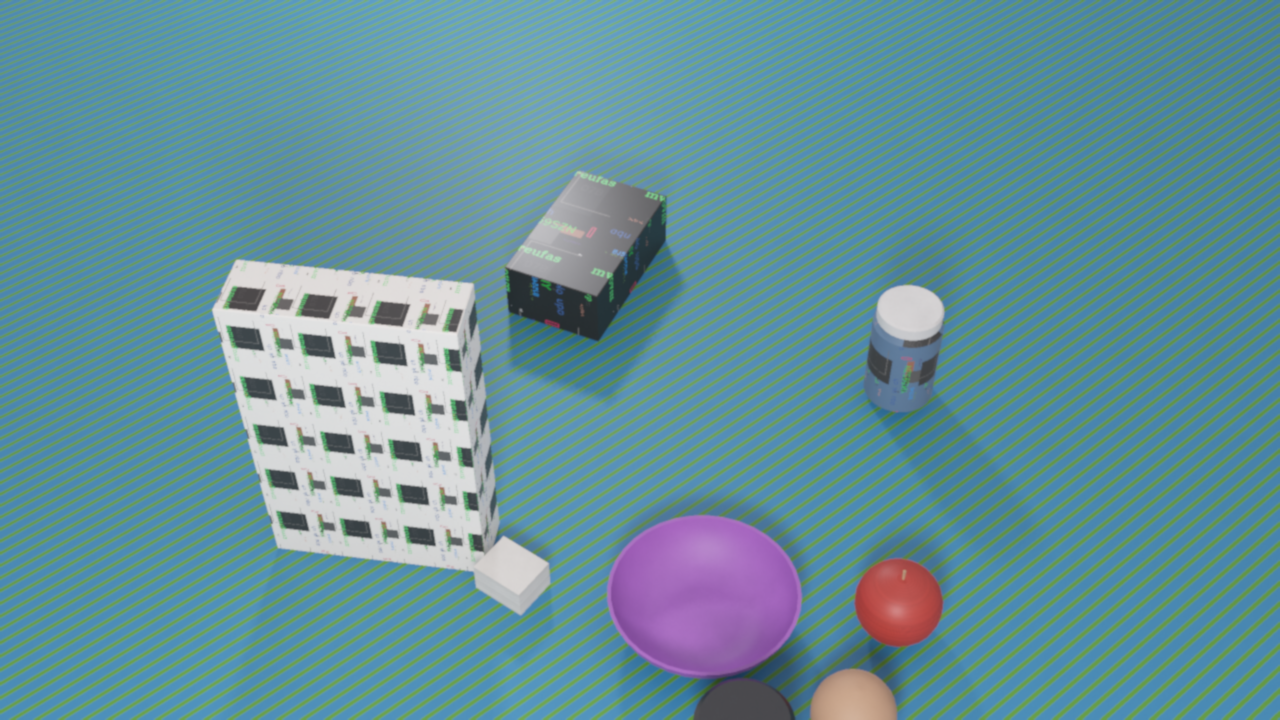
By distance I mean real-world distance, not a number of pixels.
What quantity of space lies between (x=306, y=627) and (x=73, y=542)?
0.769ft

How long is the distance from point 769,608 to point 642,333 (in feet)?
1.15

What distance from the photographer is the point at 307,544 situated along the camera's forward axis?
4.509ft

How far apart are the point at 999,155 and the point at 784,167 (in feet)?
0.79

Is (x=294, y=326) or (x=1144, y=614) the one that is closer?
(x=294, y=326)

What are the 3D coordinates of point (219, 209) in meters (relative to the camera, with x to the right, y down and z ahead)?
(-0.448, -0.161, 1.697)

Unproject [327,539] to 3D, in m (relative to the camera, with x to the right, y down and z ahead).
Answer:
(-0.268, 0.154, 1.365)

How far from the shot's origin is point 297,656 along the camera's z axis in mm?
1309

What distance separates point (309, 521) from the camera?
53.13 inches

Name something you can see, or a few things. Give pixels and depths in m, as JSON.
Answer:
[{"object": "box", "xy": [586, 255], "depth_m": 1.553}, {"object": "jar", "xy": [904, 348], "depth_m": 1.425}]

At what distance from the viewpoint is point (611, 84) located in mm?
1848

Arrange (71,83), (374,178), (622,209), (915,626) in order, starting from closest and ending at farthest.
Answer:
(915,626), (622,209), (374,178), (71,83)

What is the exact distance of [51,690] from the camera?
128.7cm

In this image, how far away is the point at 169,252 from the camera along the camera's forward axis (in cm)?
165.0

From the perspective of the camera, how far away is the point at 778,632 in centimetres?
129.8

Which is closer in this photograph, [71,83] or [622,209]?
[622,209]

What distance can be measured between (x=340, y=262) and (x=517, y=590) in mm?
480

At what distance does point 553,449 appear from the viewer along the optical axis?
4.799 ft
